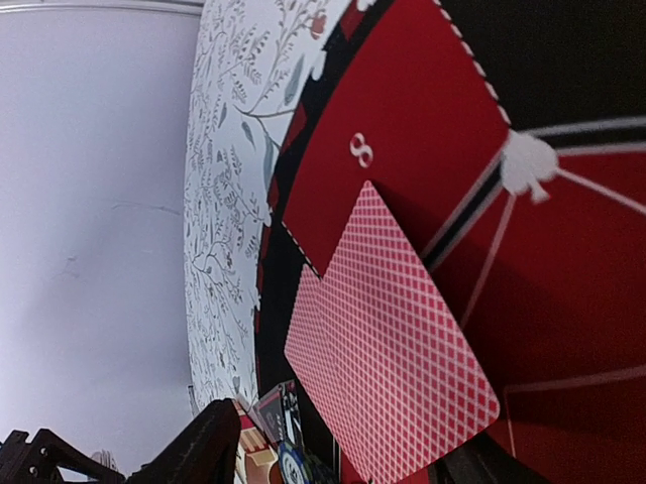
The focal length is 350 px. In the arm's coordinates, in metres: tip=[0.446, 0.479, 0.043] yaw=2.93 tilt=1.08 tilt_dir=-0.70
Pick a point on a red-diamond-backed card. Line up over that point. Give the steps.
Red-diamond-backed card: at (420, 397)
Spot straight below the gripper: (392, 394)
Error right in the picture ≈ 0.013 m
Error up in the picture ≈ 0.004 m
Picture right, in the arm's axes = (cos(yaw), sin(yaw)) = (cos(2.93), sin(2.93)) = (-0.978, 0.210)
Picture up, in the arm's axes = (-sin(yaw), cos(yaw)) = (-0.210, -0.978)
Move = error right * picture right + error up * picture up = 0.013 * (-0.978, 0.210) + 0.004 * (-0.210, -0.978) = (-0.014, -0.001) m
New position = tip + move = (0.446, 0.479) + (-0.014, -0.001) = (0.432, 0.478) m
Length of the move = sqrt((-0.014)^2 + (-0.001)^2) = 0.014 m
Lined up to begin with (within 0.02 m)? 0.014 < 0.02, so yes
